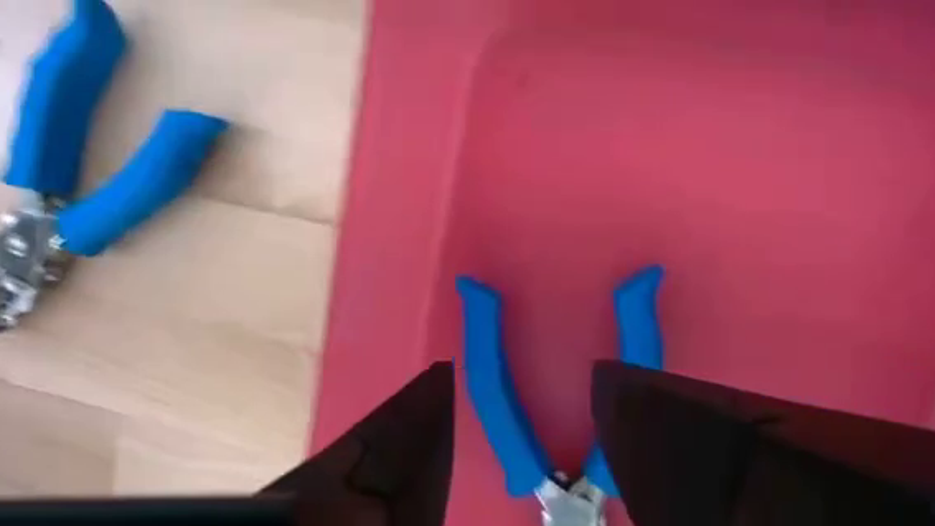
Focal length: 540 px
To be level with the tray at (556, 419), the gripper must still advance 0.07 m.
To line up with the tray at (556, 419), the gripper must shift right.
